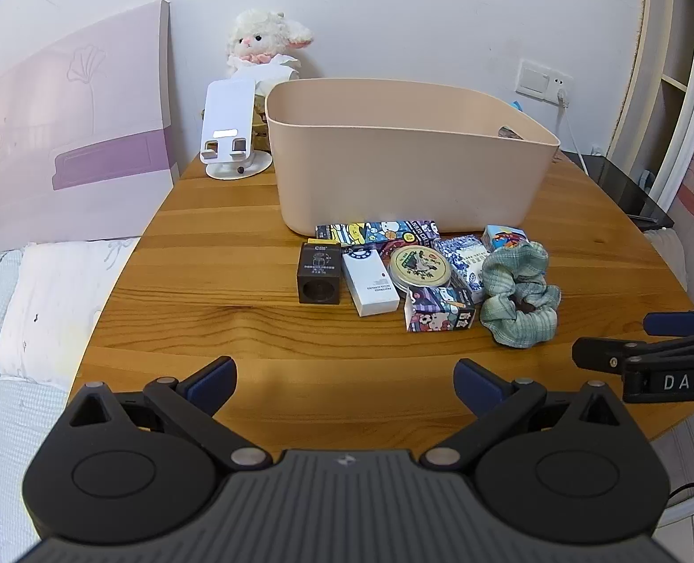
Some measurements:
How far away from the viewer does the green scrunchie near x=519, y=296 sit? Tell me briefly. Answer: About 9.9 inches.
Please tell me the depth of the white phone stand near x=229, y=130 as seen from the camera. Tell me briefly. Answer: Roughly 14.3 inches.
How far into the scene is the black box near x=318, y=280, counting from the camera? Answer in a sentence. Answer: It's about 9.6 inches away.
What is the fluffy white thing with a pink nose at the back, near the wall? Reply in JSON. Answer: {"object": "plush toy"}
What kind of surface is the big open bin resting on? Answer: It is resting on a wooden tabletop with visible grain.
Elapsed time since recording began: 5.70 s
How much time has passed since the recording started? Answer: 5.70 seconds
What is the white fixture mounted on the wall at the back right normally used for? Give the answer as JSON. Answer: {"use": "supplying electricity to plugged-in devices"}
Guess how far the white box near x=370, y=282 is from the lens. Answer in a sentence. Answer: I'd say 10.3 inches.
